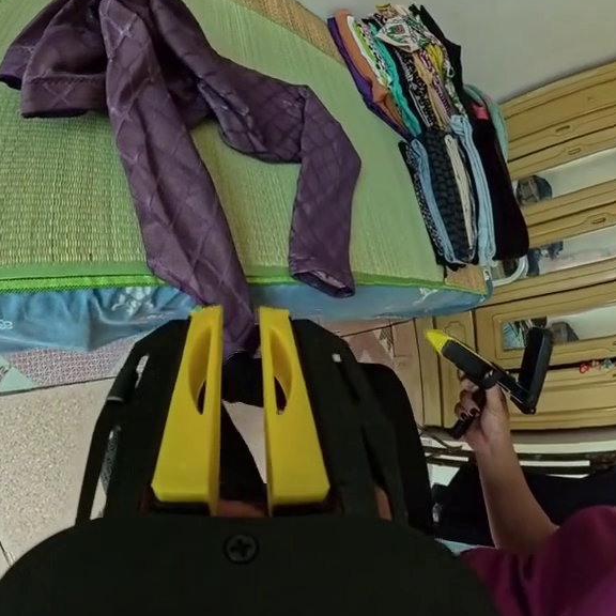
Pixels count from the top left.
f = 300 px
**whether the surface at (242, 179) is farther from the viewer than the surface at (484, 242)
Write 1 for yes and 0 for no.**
0

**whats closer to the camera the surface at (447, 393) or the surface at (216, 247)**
the surface at (216, 247)

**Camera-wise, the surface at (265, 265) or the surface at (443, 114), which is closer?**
the surface at (265, 265)

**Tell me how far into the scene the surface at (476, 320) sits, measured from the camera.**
1.719 meters

